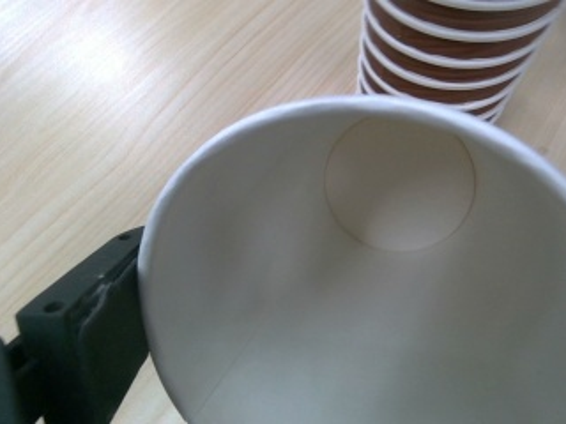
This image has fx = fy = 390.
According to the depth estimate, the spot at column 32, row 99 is 10.9 inches from the camera.
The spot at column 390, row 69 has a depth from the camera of 7.1 inches.
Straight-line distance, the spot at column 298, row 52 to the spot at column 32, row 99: 7.3 inches.
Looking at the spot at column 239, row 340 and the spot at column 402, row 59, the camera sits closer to the spot at column 239, row 340.
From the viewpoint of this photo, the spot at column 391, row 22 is 6.4 inches away.
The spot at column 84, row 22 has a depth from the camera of 12.0 inches.
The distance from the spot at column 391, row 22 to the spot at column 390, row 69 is 0.9 inches.
